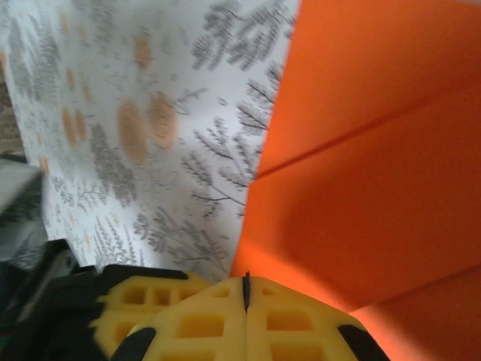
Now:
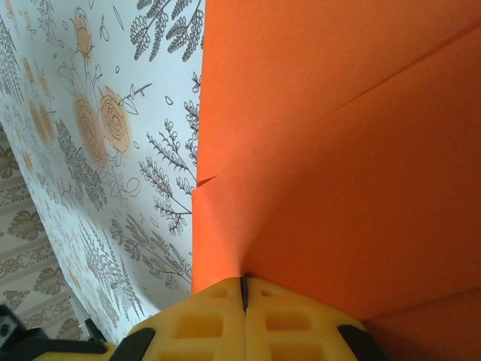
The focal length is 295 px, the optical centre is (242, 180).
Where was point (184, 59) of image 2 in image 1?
[243, 69]
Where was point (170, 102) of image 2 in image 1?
[224, 103]
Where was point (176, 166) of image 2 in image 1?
[220, 157]
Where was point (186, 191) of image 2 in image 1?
[228, 178]
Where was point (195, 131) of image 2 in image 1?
[244, 126]
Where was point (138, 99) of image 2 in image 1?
[191, 102]
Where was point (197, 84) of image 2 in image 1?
[252, 88]
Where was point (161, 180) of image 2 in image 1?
[202, 171]
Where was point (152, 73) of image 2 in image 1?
[210, 80]
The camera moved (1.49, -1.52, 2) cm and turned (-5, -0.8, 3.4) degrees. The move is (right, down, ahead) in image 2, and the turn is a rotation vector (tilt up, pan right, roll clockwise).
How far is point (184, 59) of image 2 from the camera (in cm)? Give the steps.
Same point in image 1: (243, 69)
Lens distortion: small
Corrected for the turn = (243, 69) rotated by (5, 0.8, -3.4) degrees = (240, 39)
Shift in x = 240 − 184 = 56 px
Pixels from centre = 240 − 242 = -2 px
Depth = (focal length × move right − pixels from centre × move ahead) ÷ shift = (295 × 1.49 − (-2) × 2) ÷ 56 = (439.55 − (-4)) ÷ 56 = 443.55 ÷ 56 = 7.9 cm
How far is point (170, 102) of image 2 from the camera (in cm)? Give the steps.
Same point in image 1: (224, 103)
Lens distortion: small
Corrected for the turn = (224, 103) rotated by (5, 0.8, -3.4) degrees = (222, 76)
Shift in x = 222 − 170 = 52 px
Pixels from centre = 222 − 242 = -20 px
Depth = (focal length × move right − pixels from centre × move ahead) ÷ shift = (295 × 1.49 − (-20) × 2) ÷ 52 = (439.55 − (-40)) ÷ 52 = 479.55 ÷ 52 = 9.2 cm
